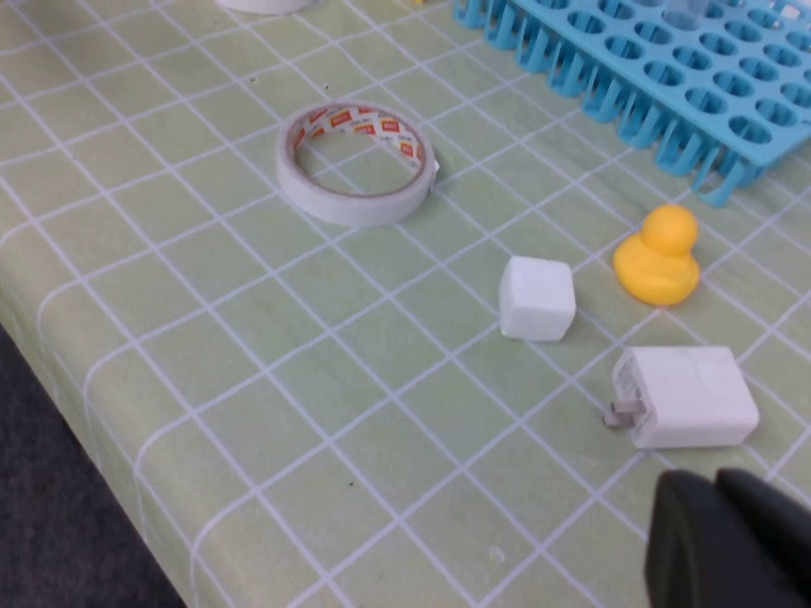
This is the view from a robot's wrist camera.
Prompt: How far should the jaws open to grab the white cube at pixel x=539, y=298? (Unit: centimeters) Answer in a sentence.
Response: To grasp the white cube at pixel x=539, y=298, the gripper must open about 4.1 centimeters.

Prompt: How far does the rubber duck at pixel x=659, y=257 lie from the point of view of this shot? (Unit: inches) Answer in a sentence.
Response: The rubber duck at pixel x=659, y=257 sits 17.1 inches from the camera.

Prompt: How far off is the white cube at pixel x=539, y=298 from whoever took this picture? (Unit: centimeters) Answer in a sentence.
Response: From the viewpoint of this photo, the white cube at pixel x=539, y=298 is 39.8 centimeters away.

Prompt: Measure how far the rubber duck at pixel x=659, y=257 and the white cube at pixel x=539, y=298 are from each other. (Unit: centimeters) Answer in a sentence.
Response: Measured point to point, the rubber duck at pixel x=659, y=257 and the white cube at pixel x=539, y=298 are 8.6 centimeters apart.

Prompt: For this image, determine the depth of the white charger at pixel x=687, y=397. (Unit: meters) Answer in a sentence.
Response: The estimated depth of the white charger at pixel x=687, y=397 from the camera is 0.370 meters.

